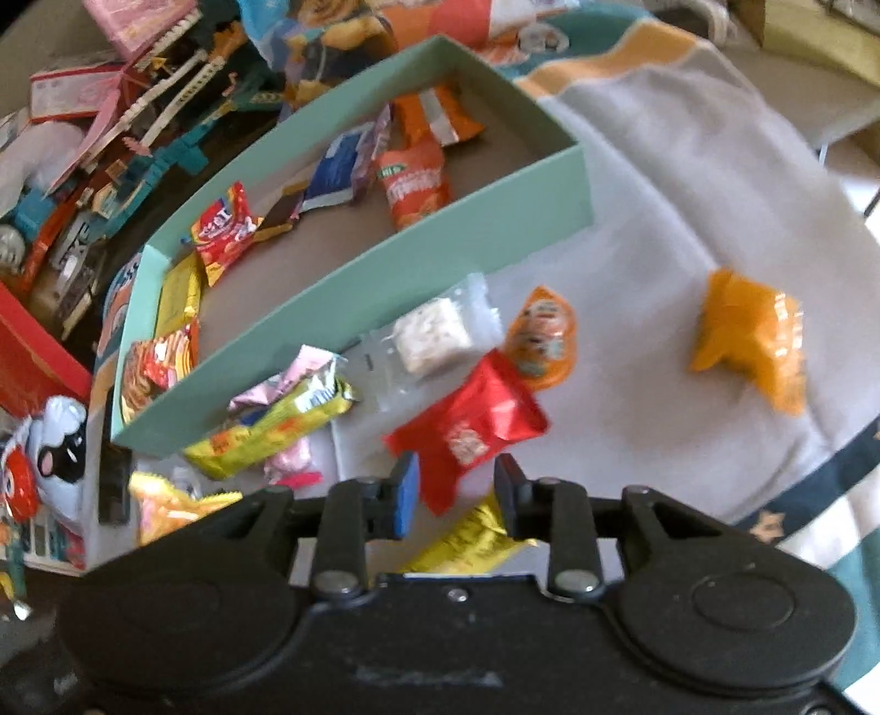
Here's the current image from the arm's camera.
What gripper opening do I need for the orange packet at (542, 336)? Give it in centimetres. Roughly is fine.

about 4 centimetres

Need depth of the orange packet at (542, 336) from the camera. Give it in centimetres. Roughly is fine.

about 19 centimetres

Please report the distance between the lens and the mint-green box at (539, 204). Give it in centimetres. Roughly is fine.

about 20 centimetres

